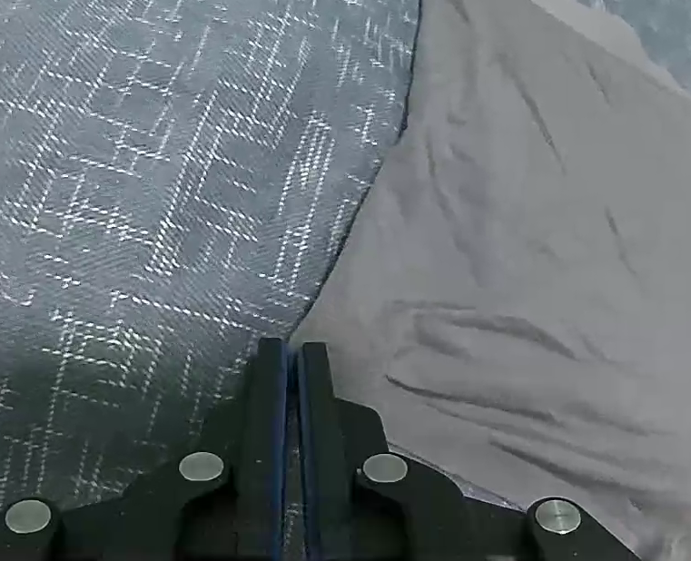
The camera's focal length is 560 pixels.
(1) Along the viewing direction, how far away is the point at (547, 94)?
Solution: About 23.1 cm.
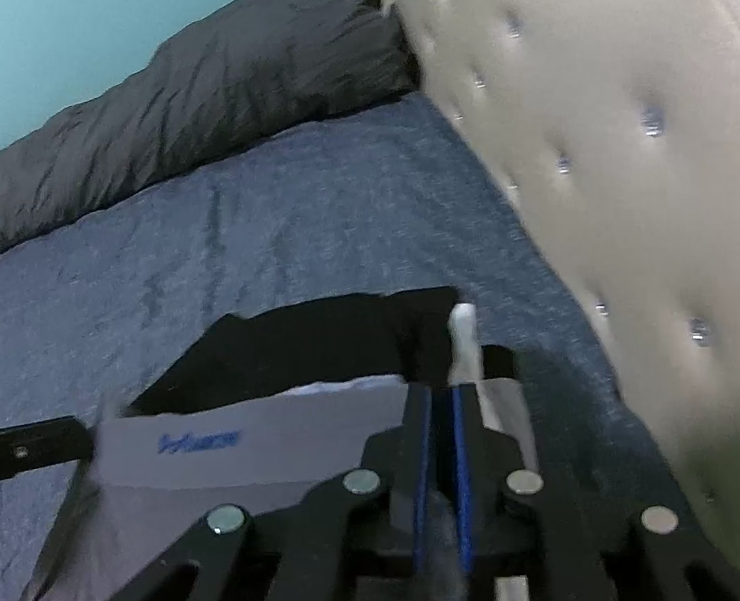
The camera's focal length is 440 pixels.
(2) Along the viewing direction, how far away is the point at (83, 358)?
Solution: About 56.7 cm.
